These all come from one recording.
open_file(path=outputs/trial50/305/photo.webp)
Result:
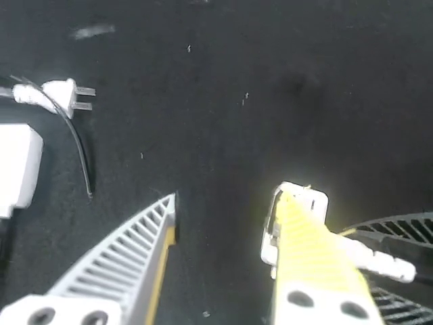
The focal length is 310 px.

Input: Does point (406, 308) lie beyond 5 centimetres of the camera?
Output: yes
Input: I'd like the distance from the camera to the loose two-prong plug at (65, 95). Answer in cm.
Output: 21.2
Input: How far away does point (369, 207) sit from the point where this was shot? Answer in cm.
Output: 20.7
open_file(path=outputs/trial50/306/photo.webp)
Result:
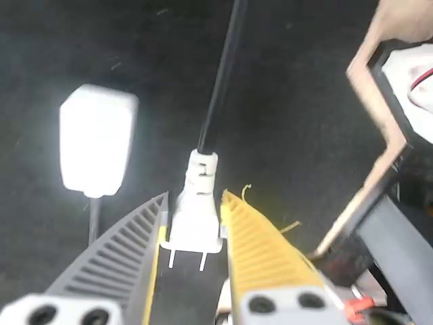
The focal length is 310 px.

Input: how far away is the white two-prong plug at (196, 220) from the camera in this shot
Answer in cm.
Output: 12.2
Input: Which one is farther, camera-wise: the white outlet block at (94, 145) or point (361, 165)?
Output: point (361, 165)
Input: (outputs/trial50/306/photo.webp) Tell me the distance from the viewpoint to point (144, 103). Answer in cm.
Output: 17.1
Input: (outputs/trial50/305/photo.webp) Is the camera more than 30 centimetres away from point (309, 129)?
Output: no
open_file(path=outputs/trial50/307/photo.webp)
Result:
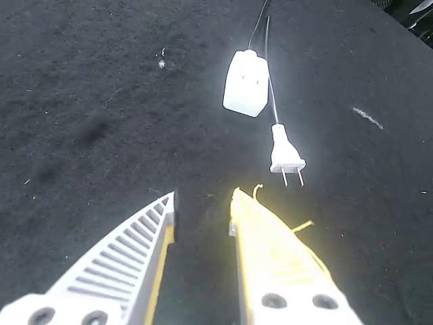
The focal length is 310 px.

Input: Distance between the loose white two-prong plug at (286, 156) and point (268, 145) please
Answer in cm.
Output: 2.1
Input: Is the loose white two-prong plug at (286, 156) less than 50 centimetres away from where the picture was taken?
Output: yes
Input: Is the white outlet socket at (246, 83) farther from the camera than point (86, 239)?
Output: yes
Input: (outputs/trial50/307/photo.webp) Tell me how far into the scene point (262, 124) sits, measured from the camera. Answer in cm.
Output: 24.8
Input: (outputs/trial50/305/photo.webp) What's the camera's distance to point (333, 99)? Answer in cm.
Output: 23.7
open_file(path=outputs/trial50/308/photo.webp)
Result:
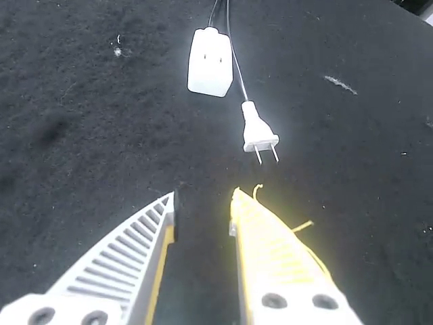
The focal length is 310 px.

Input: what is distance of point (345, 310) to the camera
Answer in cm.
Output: 7.3
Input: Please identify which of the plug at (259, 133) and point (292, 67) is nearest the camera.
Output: plug at (259, 133)
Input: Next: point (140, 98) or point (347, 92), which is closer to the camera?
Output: point (140, 98)
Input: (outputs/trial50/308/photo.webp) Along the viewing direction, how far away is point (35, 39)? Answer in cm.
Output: 22.2
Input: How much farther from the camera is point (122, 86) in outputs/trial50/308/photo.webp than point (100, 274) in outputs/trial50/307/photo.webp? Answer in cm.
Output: 13.6
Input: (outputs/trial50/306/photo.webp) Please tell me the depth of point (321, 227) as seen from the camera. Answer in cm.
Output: 21.5
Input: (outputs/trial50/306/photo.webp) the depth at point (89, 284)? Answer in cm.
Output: 7.9
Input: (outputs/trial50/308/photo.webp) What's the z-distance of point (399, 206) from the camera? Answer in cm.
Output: 23.4
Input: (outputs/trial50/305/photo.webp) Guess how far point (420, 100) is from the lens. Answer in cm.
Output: 24.1
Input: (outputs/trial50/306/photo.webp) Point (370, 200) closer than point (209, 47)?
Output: no
